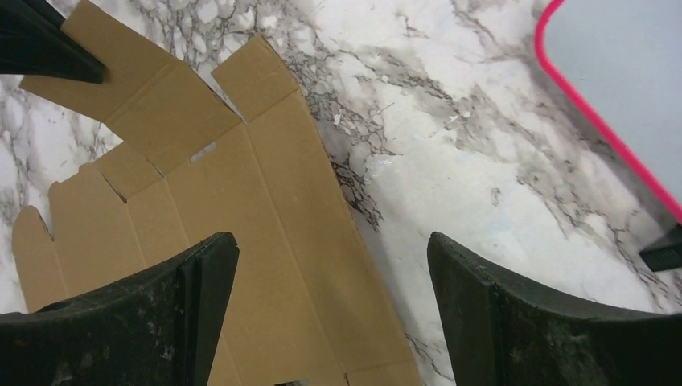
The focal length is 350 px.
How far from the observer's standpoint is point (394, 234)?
248mm

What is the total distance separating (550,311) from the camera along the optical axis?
0.065 m

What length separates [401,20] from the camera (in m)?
0.265

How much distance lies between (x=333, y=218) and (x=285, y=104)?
2.98 inches

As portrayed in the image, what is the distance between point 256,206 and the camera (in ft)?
0.768

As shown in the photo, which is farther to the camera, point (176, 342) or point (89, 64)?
point (89, 64)

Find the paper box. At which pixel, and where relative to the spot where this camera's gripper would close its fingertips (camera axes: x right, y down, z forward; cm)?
[264, 240], offset (-4.7, 1.2, 8.4)

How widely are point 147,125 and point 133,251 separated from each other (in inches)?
4.41

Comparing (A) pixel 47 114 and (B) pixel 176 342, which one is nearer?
(B) pixel 176 342

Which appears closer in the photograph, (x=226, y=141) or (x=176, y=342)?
(x=176, y=342)

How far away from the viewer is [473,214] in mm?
235

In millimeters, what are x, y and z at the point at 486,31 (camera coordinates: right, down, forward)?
(102, -116, 246)

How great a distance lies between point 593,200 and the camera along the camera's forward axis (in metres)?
0.215

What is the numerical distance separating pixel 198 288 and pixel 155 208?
0.195 metres

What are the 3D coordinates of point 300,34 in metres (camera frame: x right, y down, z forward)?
(-0.036, -0.134, 0.289)

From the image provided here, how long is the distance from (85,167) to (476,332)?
0.338 meters

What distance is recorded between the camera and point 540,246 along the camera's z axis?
0.221 metres

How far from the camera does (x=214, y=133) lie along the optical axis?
9.43 inches
